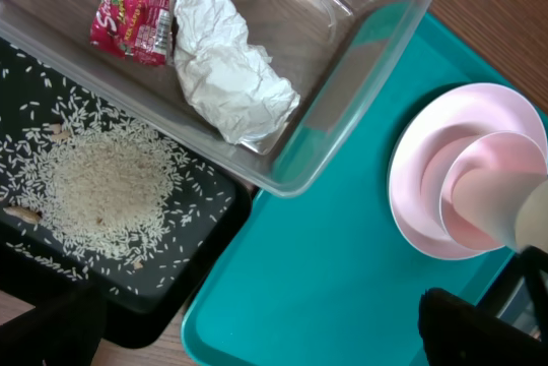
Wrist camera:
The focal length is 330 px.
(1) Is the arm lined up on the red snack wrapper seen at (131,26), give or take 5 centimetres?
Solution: No
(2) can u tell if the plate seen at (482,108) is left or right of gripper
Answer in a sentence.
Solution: Compared with the jaws, the plate seen at (482,108) is off to the right.
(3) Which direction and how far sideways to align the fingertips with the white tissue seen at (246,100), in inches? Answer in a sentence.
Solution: Taken left-right from the claw, the white tissue seen at (246,100) is located 0.5 inches left.
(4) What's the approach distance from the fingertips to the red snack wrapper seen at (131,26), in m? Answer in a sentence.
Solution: Looking down the gripper's axis, the fingertips are behind the red snack wrapper seen at (131,26) by 0.214 metres.
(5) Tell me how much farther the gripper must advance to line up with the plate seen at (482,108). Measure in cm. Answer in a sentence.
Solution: Only counting the approach direction, the plate seen at (482,108) is forward of the fingertip plane by 25.9 centimetres.
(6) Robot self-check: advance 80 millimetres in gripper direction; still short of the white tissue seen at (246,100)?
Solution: Yes
